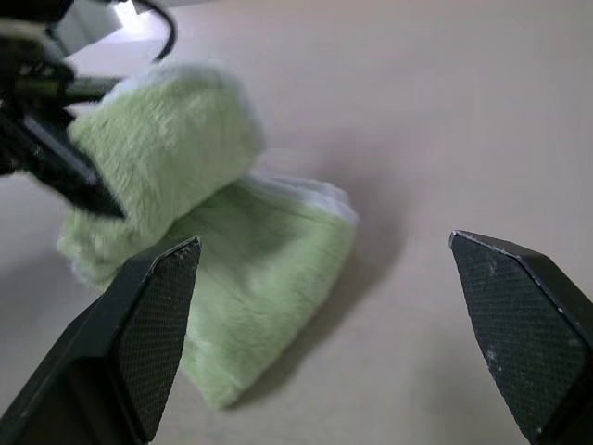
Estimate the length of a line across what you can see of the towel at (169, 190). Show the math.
Actual size: about 12.2 cm
Endpoints: (91, 112), (304, 324)
Size in the image = sqrt((304 - 91)^2 + (324 - 112)^2) = 301 px
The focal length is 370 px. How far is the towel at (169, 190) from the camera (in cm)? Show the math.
Distance = focal length * actual size / size in the image = 370 * 12.2 / 301 = 15.0 cm
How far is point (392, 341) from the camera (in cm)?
16.0
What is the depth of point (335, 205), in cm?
18.3
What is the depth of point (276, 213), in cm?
19.4
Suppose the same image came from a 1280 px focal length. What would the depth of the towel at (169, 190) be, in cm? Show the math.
Distance = focal length * actual size / size in the image = 1280 * 12.2 / 301 = 51.9 cm
